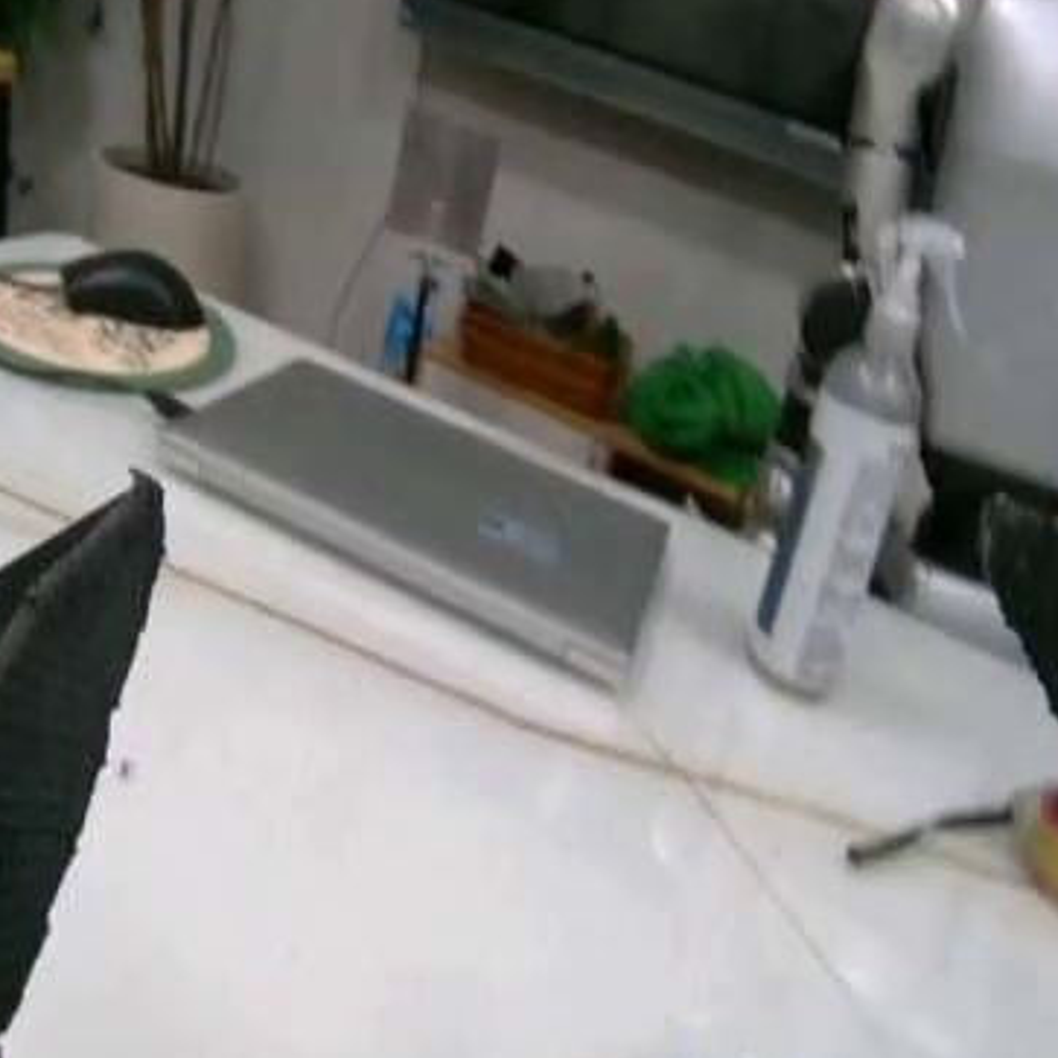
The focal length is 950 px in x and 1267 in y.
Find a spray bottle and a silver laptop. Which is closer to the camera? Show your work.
Spray bottle: at (864, 435), depth ~ 52.7 cm
Silver laptop: at (482, 529), depth ~ 59.3 cm
Comparison: 52.7 < 59.3
Closer: spray bottle
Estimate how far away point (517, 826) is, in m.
0.426
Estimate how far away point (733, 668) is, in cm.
57.8
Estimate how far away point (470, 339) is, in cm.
211.9
